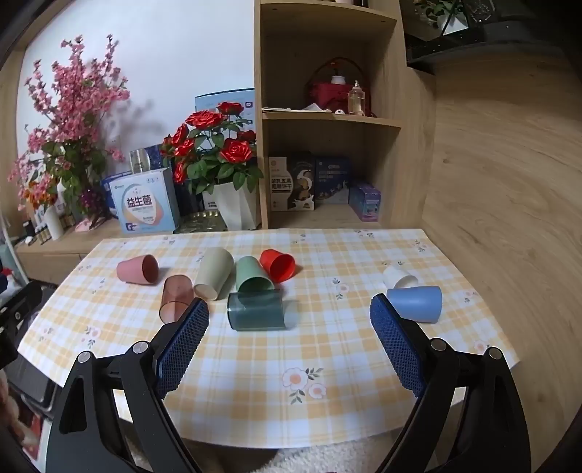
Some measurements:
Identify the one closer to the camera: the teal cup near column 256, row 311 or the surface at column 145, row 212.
the teal cup near column 256, row 311
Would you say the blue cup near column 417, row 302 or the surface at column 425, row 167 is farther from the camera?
the surface at column 425, row 167
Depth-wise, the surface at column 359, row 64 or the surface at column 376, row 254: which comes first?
the surface at column 376, row 254
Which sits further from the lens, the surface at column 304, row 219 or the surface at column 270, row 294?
the surface at column 304, row 219
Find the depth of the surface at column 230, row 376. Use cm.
29.4 cm
